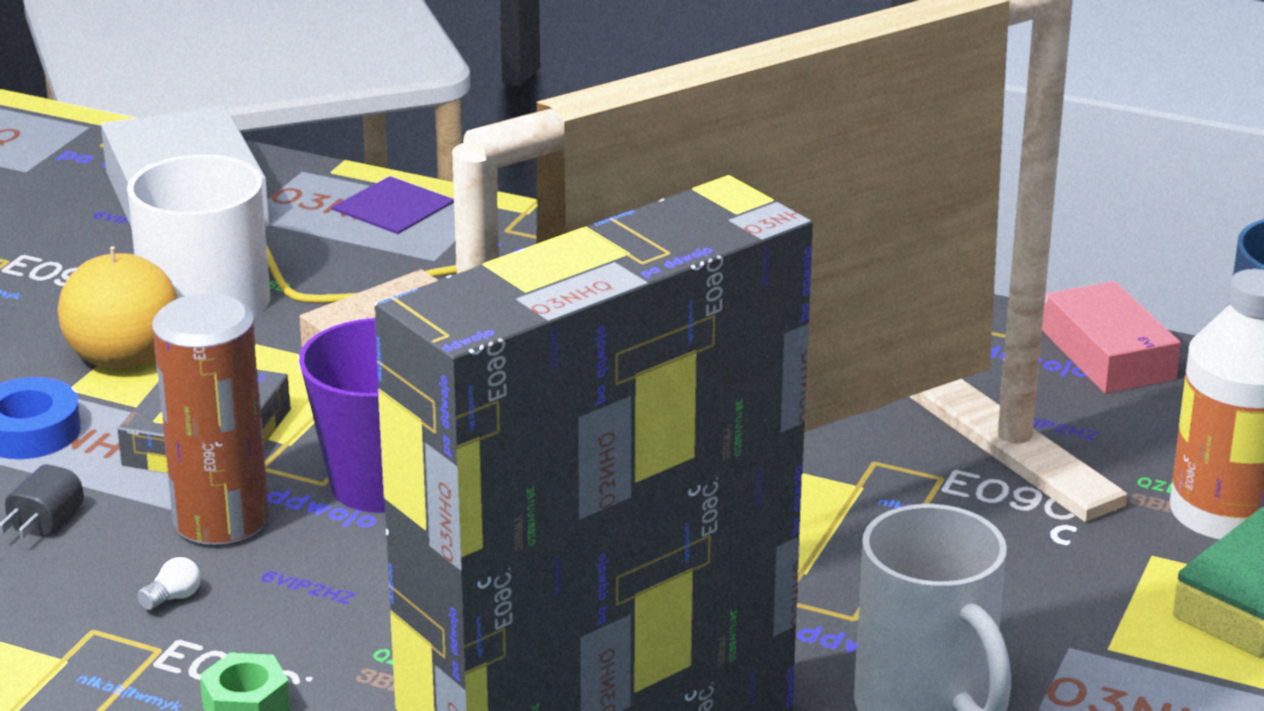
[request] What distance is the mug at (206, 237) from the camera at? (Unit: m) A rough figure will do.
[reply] 1.6 metres.
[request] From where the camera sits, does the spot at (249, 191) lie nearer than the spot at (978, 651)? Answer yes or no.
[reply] No.
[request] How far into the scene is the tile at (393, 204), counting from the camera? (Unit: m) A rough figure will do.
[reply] 1.8 metres.
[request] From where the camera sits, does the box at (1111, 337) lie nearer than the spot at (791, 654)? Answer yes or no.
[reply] No.
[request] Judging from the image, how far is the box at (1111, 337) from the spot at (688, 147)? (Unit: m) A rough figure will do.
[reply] 0.4 metres.
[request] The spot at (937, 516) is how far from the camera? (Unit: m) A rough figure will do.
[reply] 1.3 metres.
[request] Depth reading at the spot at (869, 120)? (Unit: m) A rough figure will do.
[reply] 1.3 metres.
